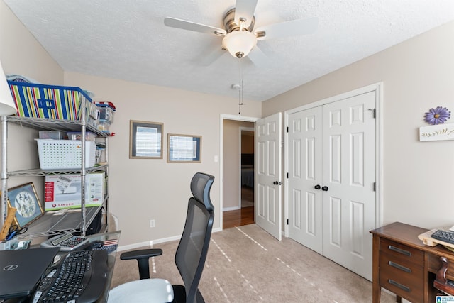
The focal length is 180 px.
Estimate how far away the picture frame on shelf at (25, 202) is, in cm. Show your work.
Edges: (15, 186), (29, 224)
Actual size ≈ 30.7 cm
Apparent size = √((29 - 15)² + (224 - 186)²) = 40 px
Distance = focal length · actual size / apparent size = 180 · 30.7 / 40 = 138.2 cm
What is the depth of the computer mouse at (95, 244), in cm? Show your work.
Edges: (85, 247), (103, 245)
Actual size ≈ 12.0 cm
Apparent size = √((103 - 85)² + (247 - 245)²) = 18 px
Distance = focal length · actual size / apparent size = 180 · 12.0 / 18 = 120.0 cm
